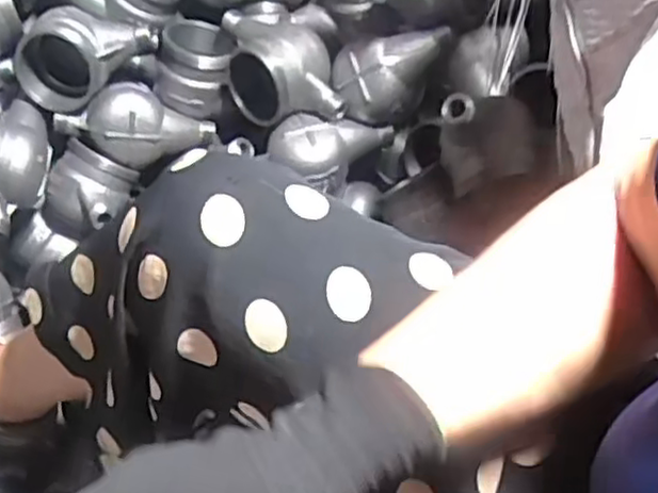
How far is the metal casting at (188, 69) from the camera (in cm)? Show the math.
Edges: (201, 20), (182, 115)
Real size ~ 10.2 cm
Apparent size = sqrt((201 - 182)**2 + (115 - 20)**2) = 97 px
Focal length ~ 730 px
Distance from the camera = focal length * real size / apparent size = 730 * 10.2 / 97 = 76.8 cm
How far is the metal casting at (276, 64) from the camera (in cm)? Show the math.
Edges: (227, 14), (341, 116)
Real size ~ 15.3 cm
Apparent size = sqrt((341 - 227)**2 + (116 - 14)**2) = 153 px
Distance from the camera = focal length * real size / apparent size = 730 * 15.3 / 153 = 73.0 cm
